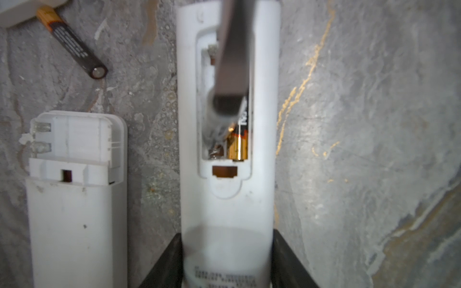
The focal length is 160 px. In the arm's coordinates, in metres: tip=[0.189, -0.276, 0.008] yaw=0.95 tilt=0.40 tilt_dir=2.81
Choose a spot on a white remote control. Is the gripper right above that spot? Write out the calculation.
White remote control: pixel (228, 199)
Where the gripper would land: (224, 242)
Offset right in the image ~ 0.005 m
Offset up in the image ~ 0.029 m
Image right, in the arm's axes = (cos(yaw), sin(yaw)) = (cos(0.95), sin(0.95)) = (0.582, 0.813)
Image up, in the arm's axes = (-sin(yaw), cos(yaw)) = (-0.813, 0.582)
Move = offset right * image right + offset up * image up = 0.005 * (0.582, 0.813) + 0.029 * (-0.813, 0.582) = (-0.021, 0.021) m
Goal = tip + move = (0.189, -0.276) + (-0.021, 0.021) = (0.168, -0.255) m
Length of the move = sqrt((-0.021)**2 + 0.021**2) = 0.030 m
Lined up (within 0.02 m)? 0.030 >= 0.02, so no
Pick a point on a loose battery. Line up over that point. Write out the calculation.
Loose battery: pixel (72, 45)
Where the gripper would land: (224, 242)
Offset right in the image ~ -0.082 m
Offset up in the image ~ 0.105 m
Image right, in the arm's axes = (cos(yaw), sin(yaw)) = (cos(0.95), sin(0.95)) = (0.582, 0.813)
Image up, in the arm's axes = (-sin(yaw), cos(yaw)) = (-0.813, 0.582)
Move = offset right * image right + offset up * image up = -0.082 * (0.582, 0.813) + 0.105 * (-0.813, 0.582) = (-0.133, -0.006) m
Goal = tip + move = (0.189, -0.276) + (-0.133, -0.006) = (0.056, -0.282) m
Length of the move = sqrt((-0.133)**2 + (-0.006)**2) = 0.133 m
Lined up before moving (within 0.02 m)? 0.133 >= 0.02, so no
